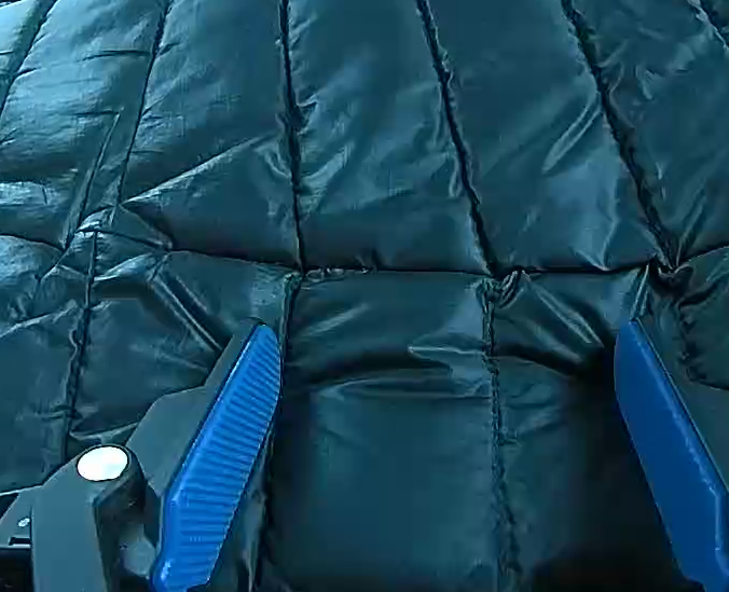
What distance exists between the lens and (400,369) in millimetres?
112

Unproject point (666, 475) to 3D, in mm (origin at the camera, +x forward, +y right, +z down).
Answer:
(80, 39, 25)

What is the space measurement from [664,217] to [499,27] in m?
0.067

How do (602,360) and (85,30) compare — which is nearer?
(602,360)

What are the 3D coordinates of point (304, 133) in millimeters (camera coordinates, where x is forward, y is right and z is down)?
(141, -13, -35)

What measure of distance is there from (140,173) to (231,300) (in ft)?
0.131

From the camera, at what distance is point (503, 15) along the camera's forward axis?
154 mm

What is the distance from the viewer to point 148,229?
0.428 feet

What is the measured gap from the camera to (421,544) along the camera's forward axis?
0.319 ft

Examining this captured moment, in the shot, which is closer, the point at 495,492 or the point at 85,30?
the point at 495,492

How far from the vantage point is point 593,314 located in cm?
11.1

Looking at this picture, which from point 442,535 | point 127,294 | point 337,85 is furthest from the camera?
point 337,85

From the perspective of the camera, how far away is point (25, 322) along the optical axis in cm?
12.0

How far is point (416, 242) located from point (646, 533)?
0.218 ft

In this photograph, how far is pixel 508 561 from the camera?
0.094 metres

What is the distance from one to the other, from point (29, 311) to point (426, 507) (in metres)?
0.083

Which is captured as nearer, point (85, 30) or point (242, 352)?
point (242, 352)

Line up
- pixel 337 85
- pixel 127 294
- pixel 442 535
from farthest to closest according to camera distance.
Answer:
pixel 337 85, pixel 127 294, pixel 442 535

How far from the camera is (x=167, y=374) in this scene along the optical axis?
11.5 centimetres

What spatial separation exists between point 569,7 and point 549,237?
0.235 ft

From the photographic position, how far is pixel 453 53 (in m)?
0.149

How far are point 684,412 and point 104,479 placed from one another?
2.88 inches

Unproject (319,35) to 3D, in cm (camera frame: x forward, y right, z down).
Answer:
(15.8, -1.2, -6.5)
